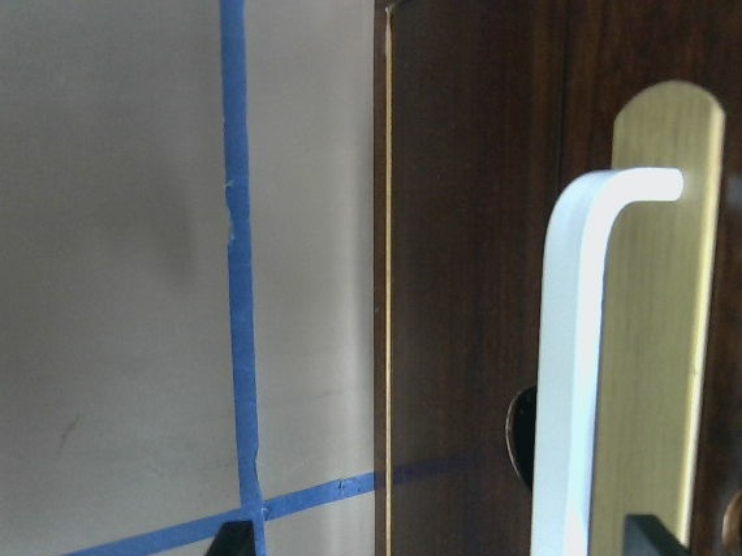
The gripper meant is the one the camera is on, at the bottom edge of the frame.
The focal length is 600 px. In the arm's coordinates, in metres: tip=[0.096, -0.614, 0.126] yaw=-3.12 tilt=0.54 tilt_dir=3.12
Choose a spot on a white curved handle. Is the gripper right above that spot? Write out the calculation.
White curved handle: at (591, 202)
Where the gripper would land: (270, 412)
Offset right in the picture ≈ 0.021 m
Offset up in the picture ≈ 0.085 m
Picture right, in the arm's axes = (cos(yaw), sin(yaw)) = (cos(-3.12), sin(-3.12)) = (-1.000, -0.022)
Picture up, in the arm's axes = (-sin(yaw), cos(yaw)) = (0.022, -1.000)
Move = offset right · picture right + offset up · picture up = 0.021 · (-1.000, -0.022) + 0.085 · (0.022, -1.000) = (-0.019, -0.085) m
Goal = tip + move = (0.096, -0.614) + (-0.019, -0.085) = (0.077, -0.699) m
Length of the move = √((-0.019)² + (-0.085)²) = 0.087 m
Lined up (within 0.02 m)? 0.087 ≥ 0.02, so no
